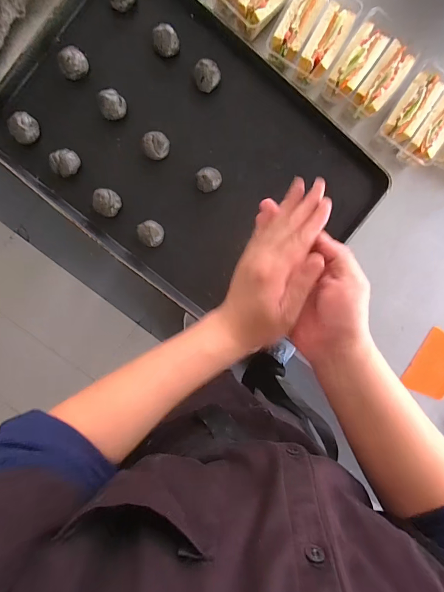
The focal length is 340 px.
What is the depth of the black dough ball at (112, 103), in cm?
56.2
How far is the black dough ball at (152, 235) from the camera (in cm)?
58.5
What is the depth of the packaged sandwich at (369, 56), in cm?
55.7
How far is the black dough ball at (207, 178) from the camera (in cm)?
58.2
